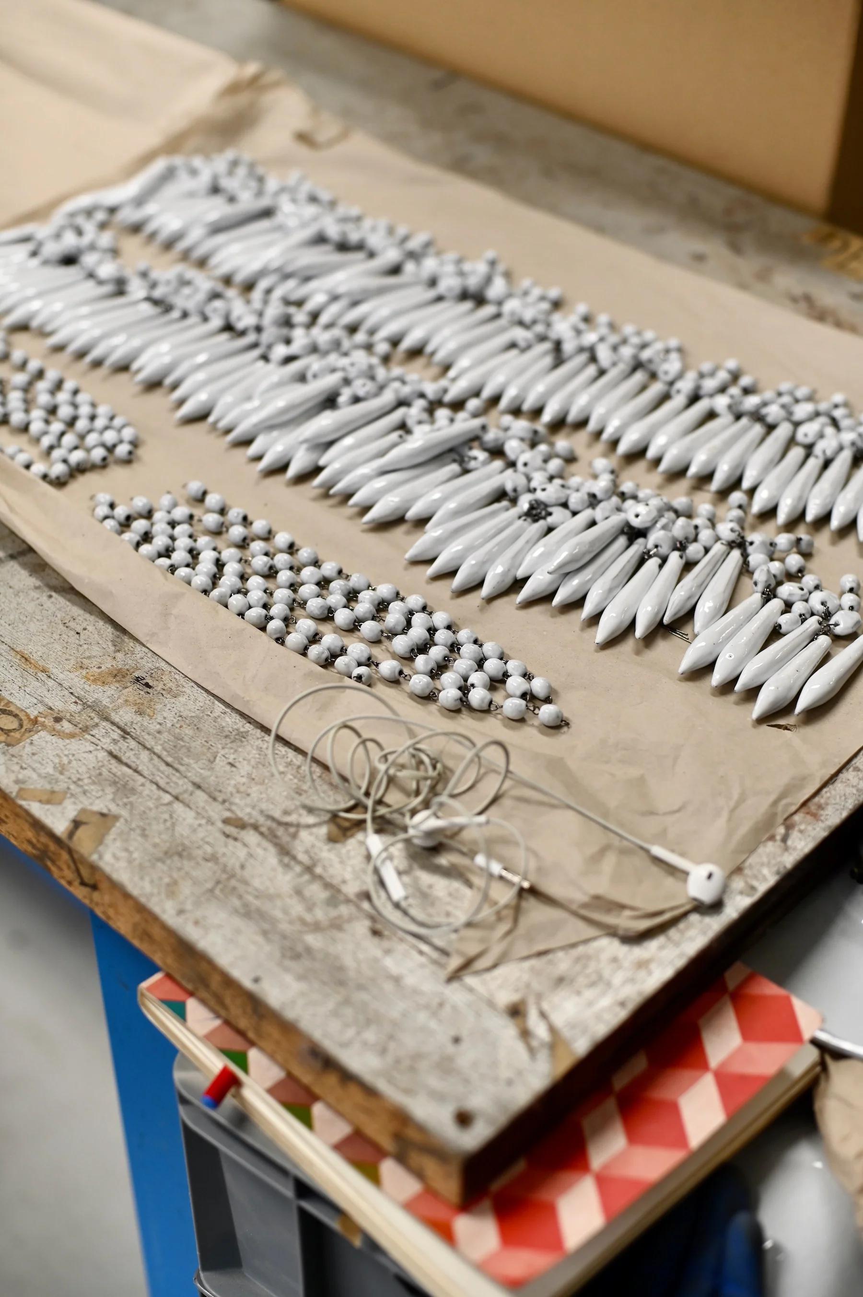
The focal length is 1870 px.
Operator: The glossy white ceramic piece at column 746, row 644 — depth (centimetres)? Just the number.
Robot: 85
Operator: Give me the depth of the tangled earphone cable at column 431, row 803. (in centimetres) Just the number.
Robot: 78
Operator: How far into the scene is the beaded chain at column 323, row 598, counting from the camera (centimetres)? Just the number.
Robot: 88
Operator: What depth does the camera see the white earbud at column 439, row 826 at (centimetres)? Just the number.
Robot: 75
